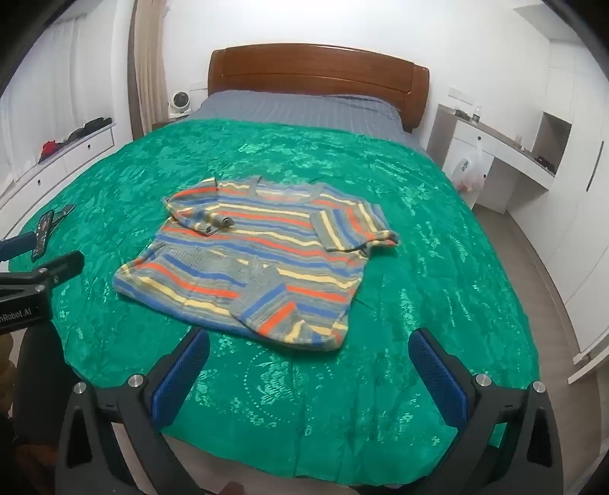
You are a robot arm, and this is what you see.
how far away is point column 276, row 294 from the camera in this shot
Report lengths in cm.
26.9 cm.
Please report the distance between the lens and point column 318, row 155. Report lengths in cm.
66.3 cm.
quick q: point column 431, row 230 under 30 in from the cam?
Yes.
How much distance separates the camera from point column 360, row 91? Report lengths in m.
1.396 m.
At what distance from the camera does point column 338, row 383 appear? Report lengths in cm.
20.9 cm.
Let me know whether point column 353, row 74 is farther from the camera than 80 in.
No.
